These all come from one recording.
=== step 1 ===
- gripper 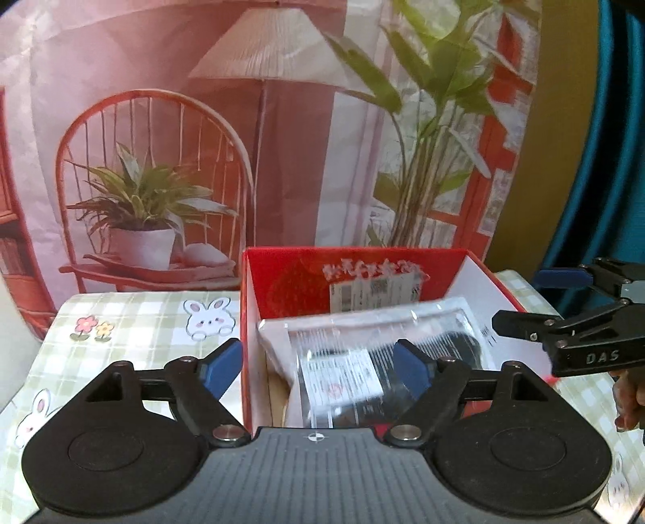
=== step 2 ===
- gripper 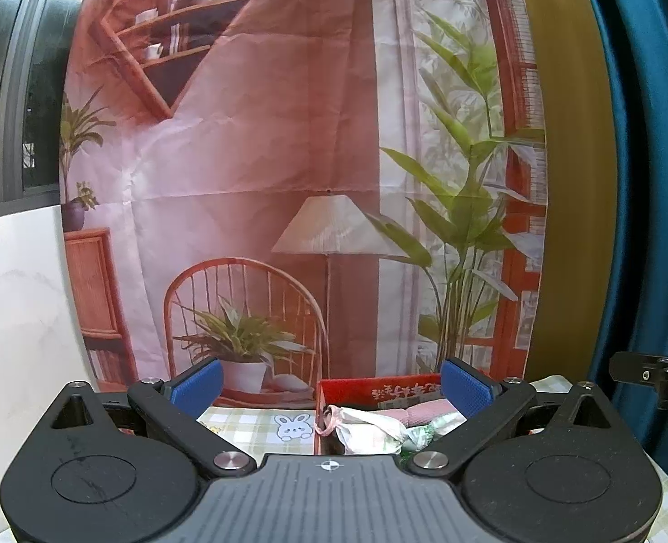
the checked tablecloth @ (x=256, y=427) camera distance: 603 mm
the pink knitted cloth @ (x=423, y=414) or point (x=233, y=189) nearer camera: the pink knitted cloth @ (x=423, y=414)
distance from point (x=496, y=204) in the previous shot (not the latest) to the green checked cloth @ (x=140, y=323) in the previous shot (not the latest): 664 mm
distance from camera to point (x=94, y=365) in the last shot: 785 mm
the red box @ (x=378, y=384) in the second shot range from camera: 548 mm
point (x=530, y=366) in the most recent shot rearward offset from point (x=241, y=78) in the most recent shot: 121 mm
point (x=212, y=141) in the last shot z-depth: 635 mm
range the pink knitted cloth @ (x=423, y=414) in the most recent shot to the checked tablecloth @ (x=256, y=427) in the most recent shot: 332 mm
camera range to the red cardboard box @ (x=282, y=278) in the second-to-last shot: 342 mm
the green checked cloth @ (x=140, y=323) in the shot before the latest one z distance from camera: 365 mm
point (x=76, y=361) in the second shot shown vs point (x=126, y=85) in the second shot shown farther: point (x=76, y=361) in the second shot shown
